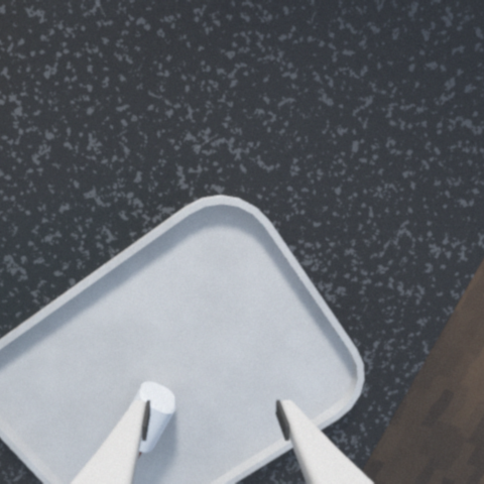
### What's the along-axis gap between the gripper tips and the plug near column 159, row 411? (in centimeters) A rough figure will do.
8 cm

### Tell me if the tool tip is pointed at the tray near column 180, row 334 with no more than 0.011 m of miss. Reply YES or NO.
NO

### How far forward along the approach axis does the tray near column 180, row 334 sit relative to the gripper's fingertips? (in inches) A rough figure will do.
4 in

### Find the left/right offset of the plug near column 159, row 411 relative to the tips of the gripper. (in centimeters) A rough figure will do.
Left 3 cm

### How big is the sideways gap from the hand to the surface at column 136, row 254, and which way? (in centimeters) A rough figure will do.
Left 4 cm

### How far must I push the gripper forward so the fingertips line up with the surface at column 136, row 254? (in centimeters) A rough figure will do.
11 cm

